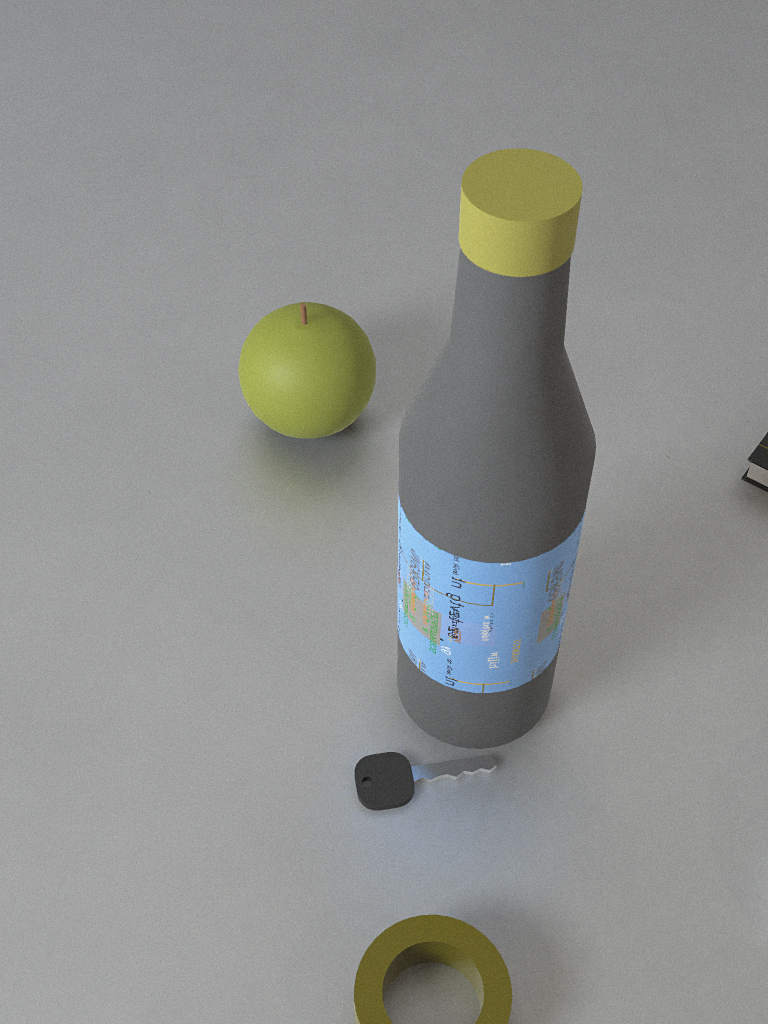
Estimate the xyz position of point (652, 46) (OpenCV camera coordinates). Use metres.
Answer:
(0.167, -0.289, 0.781)

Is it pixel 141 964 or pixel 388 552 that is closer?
pixel 141 964

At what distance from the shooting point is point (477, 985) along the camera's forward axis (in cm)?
40.8

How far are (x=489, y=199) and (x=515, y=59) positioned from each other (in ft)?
1.67

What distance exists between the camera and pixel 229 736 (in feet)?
1.56

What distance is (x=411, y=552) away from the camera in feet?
1.32

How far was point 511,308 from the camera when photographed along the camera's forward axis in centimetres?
32.4

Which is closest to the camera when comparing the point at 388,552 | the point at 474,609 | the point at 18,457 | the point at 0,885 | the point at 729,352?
the point at 474,609

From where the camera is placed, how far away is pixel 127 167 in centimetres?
70.3

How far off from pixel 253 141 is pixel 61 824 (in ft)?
1.38

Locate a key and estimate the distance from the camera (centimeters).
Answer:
(403, 777), 46.0 centimeters

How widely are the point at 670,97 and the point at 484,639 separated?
1.506 ft

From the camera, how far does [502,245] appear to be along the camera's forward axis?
309mm

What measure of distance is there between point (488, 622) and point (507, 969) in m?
0.11

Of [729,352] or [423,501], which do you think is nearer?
[423,501]

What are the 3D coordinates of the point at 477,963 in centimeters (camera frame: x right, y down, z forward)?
(3.0, 14.4, 40.1)

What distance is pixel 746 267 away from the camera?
647 mm

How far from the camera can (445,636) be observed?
1.376ft
